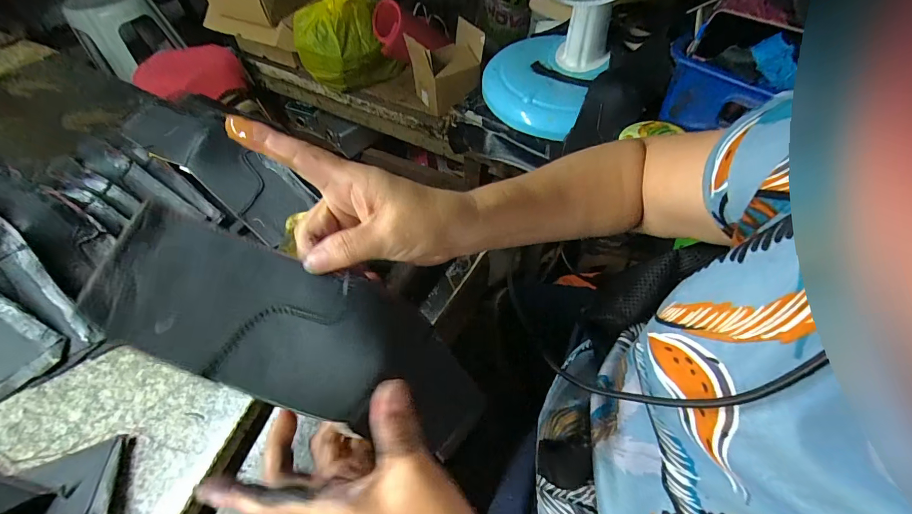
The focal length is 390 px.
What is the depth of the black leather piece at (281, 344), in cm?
24.3
